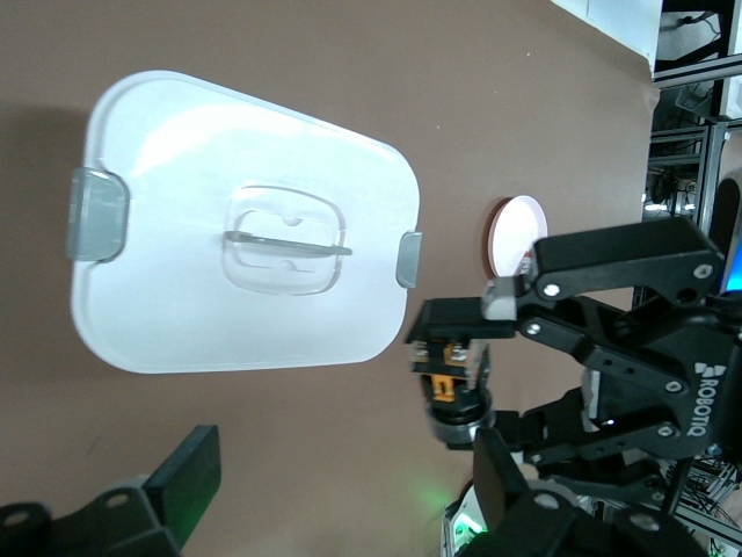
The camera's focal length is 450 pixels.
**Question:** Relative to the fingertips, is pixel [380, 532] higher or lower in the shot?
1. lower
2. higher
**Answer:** 1. lower

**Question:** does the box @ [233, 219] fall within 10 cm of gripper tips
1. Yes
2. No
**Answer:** 2. No

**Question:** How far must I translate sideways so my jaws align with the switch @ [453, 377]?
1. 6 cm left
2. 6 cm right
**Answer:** 2. 6 cm right

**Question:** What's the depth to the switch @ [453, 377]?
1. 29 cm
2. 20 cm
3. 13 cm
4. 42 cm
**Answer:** 1. 29 cm

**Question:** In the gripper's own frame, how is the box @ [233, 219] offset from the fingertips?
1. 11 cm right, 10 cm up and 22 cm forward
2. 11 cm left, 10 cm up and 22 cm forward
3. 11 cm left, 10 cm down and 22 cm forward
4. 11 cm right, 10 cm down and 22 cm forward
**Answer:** 2. 11 cm left, 10 cm up and 22 cm forward

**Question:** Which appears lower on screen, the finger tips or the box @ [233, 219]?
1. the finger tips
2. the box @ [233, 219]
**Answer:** 1. the finger tips

